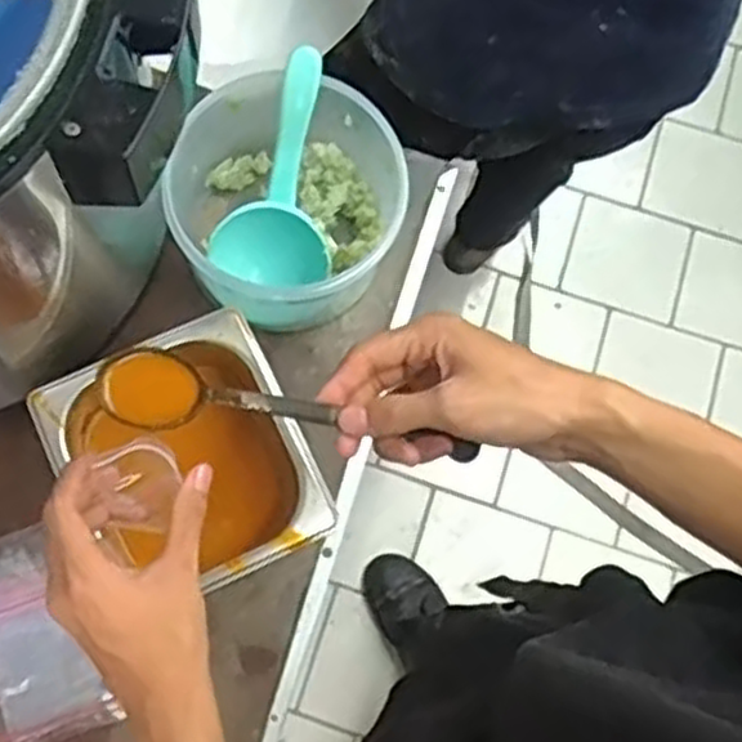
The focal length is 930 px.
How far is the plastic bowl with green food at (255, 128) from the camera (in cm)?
73.1
